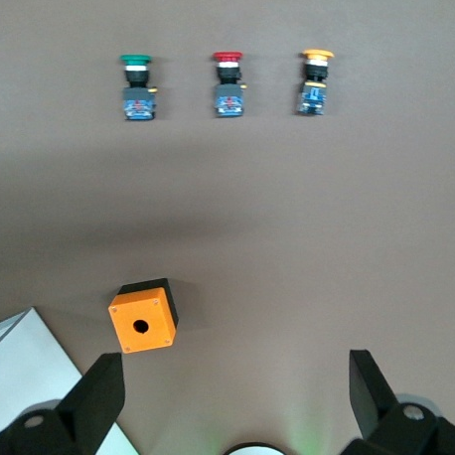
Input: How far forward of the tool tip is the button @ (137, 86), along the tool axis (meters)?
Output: about 0.338 m
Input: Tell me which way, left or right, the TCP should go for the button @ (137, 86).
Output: left
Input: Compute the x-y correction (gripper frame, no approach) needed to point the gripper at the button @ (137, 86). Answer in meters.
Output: left by 0.140 m; up by 0.186 m
